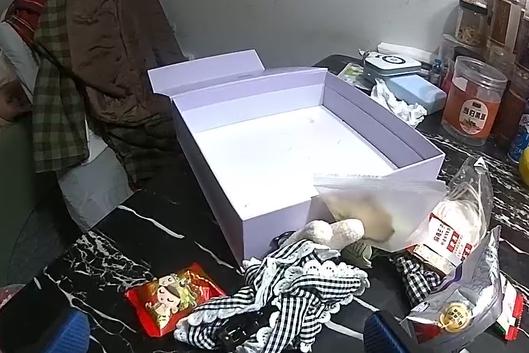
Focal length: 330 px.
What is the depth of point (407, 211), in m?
0.206
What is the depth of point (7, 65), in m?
1.076
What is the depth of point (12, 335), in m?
0.232
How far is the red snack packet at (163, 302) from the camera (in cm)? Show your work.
Physical size ≈ 5.7 cm
Endpoints: (138, 317), (208, 277)
Apparent size = √((208 - 138)² + (317 - 277)²) = 81 px
Distance = focal length × physical size / apparent size = 330 × 5.7 / 81 = 23.2 cm
